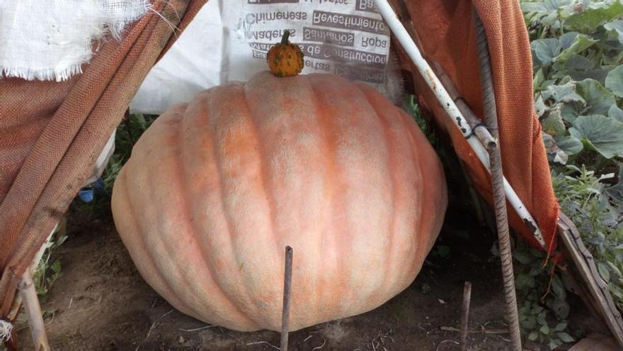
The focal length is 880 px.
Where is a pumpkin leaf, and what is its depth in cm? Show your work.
Position in the image: (595, 97)
Edges: (580, 81), (607, 113)
Apparent size = sqrt((607 - 580)^2 + (113 - 81)^2) = 42 px
True size ≈ 19.0 cm
Distance = focal length * true size / apparent size = 880 * 19.0 / 42 = 398.1 cm
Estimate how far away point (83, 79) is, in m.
2.807
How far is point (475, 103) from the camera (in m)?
3.199
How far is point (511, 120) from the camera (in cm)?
307.3
